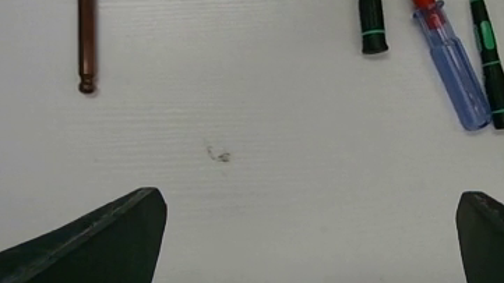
If a plan requires the thicker green-banded handle seen at 494,77 to be left of the gripper in the camera view, is that requirement met? no
If I add a logo on one half, which half makes it overlap the blue screwdriver seen at 448,53, right or left? right
